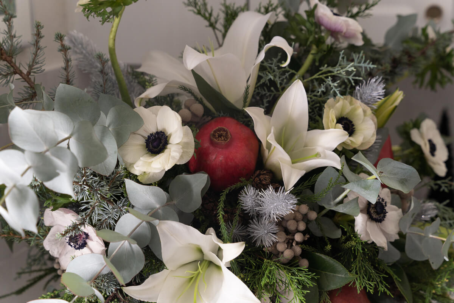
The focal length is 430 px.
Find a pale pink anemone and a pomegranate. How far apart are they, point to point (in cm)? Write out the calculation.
Pale pink anemone: pixel (71, 242), depth ~ 49.9 cm
Pomegranate: pixel (225, 152), depth ~ 49.5 cm
Difference in the image plane ~ 20.5 cm
Depth difference = 49.9 - 49.5 = 0.4 cm
Distance = sqrt(difference in the image plane**2 + depth difference**2) = sqrt(20.5**2 + 0.4**2) = 20.5 cm
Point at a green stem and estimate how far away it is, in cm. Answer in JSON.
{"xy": [115, 61], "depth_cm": 53.4}
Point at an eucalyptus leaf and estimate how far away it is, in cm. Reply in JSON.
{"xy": [38, 128], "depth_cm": 38.2}
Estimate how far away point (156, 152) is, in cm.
46.4
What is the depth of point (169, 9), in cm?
71.8
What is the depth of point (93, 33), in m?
0.692
